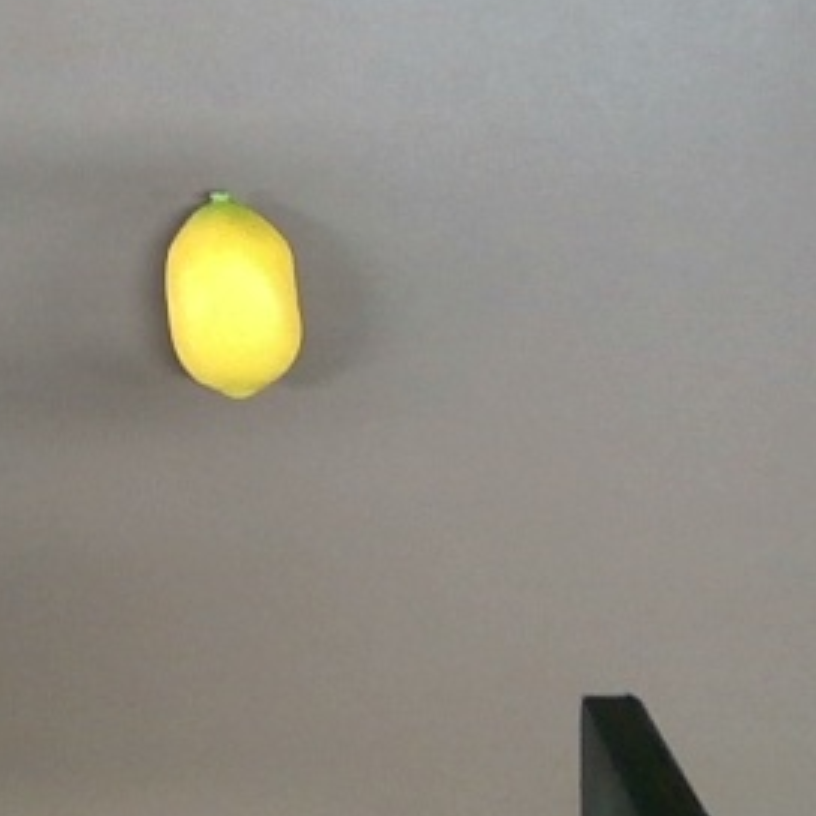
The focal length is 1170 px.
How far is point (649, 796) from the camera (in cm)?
12.2
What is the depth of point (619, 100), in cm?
53.5
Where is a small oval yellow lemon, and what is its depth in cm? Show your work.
Position in the image: (229, 259)
Endpoints: (219, 192), (244, 398)
Apparent span = √((244 - 219)² + (398 - 192)²) = 208 px
Actual span ≈ 9.3 cm
Distance from the camera = focal length × actual span / apparent span = 1170 × 9.3 / 208 = 52.3 cm
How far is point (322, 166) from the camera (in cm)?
54.3
